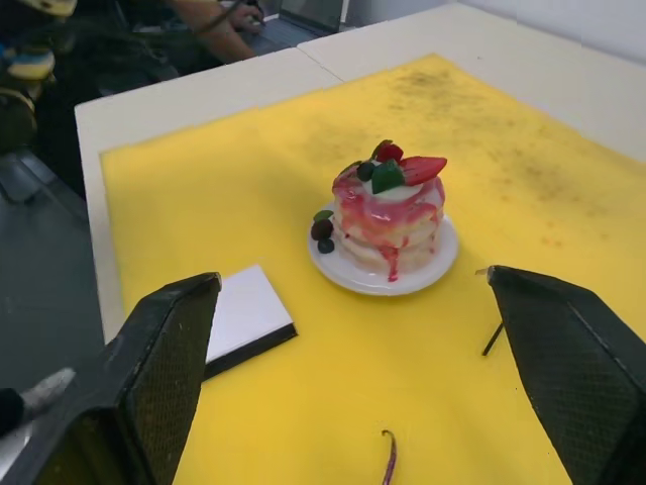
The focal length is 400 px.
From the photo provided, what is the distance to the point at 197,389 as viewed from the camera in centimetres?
8.5

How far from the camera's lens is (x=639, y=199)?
1.165ft

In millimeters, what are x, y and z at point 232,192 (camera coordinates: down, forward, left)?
(-48, 398, 91)

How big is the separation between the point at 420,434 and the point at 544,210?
23.8 centimetres

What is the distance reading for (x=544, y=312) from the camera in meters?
0.080

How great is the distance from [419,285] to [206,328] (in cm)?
22.0

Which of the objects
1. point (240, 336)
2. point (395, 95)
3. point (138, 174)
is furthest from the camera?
point (395, 95)

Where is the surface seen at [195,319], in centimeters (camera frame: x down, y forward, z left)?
(1.7, 8.4, 2.7)

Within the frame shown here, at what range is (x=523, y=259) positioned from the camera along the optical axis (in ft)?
1.031

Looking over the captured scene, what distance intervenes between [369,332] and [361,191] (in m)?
0.099

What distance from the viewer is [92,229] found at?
0.376m

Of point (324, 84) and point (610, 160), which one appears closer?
point (610, 160)

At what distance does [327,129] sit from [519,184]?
0.725 ft

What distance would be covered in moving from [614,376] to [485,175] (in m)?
0.365

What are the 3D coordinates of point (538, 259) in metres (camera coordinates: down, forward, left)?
(0.015, 0.313, -0.174)

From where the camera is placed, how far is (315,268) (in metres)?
0.322

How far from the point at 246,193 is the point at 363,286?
0.554 ft

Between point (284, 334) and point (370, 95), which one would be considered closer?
point (284, 334)

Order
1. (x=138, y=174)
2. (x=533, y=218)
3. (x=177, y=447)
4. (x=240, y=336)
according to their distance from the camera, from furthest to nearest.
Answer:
(x=138, y=174), (x=533, y=218), (x=240, y=336), (x=177, y=447)

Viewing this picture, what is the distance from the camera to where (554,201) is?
1.183ft

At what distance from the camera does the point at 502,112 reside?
0.477 metres

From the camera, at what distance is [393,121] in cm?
47.8

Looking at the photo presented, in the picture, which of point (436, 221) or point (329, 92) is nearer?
point (436, 221)
